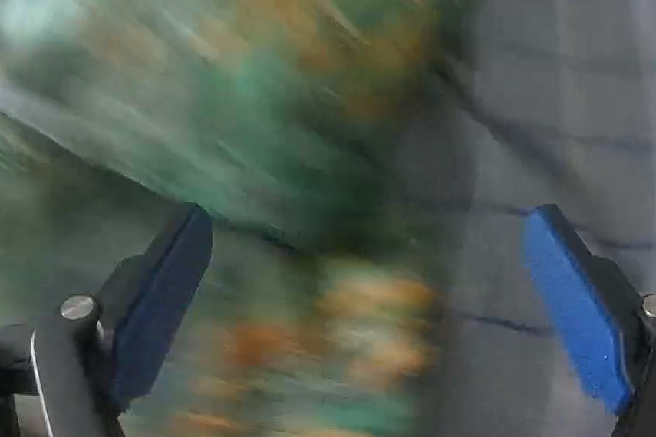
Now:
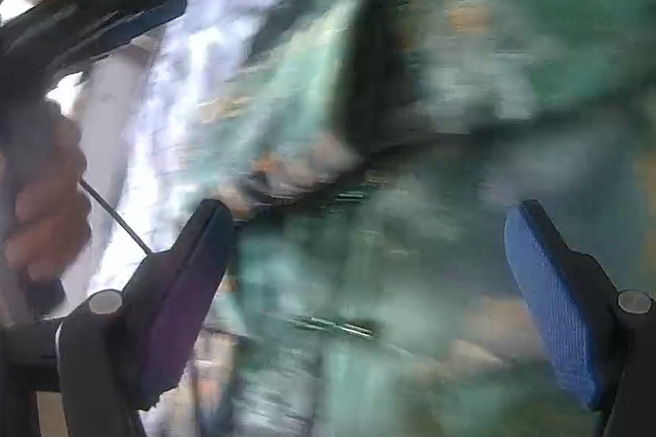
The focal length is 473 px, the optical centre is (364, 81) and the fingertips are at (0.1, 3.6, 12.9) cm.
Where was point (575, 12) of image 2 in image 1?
[217, 115]
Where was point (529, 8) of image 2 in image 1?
[186, 80]
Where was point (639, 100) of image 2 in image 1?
[245, 250]
